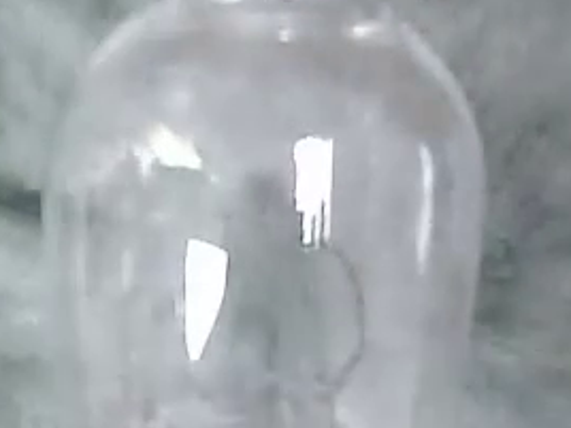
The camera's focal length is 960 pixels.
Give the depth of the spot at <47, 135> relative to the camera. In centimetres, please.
13 centimeters

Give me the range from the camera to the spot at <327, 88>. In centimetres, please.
12 centimeters

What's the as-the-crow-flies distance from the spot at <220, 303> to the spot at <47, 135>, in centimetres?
3 centimeters

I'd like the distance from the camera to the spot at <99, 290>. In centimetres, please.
12 centimeters

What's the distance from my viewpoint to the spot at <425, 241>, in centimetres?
12 centimeters

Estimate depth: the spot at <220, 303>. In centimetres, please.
12 centimeters

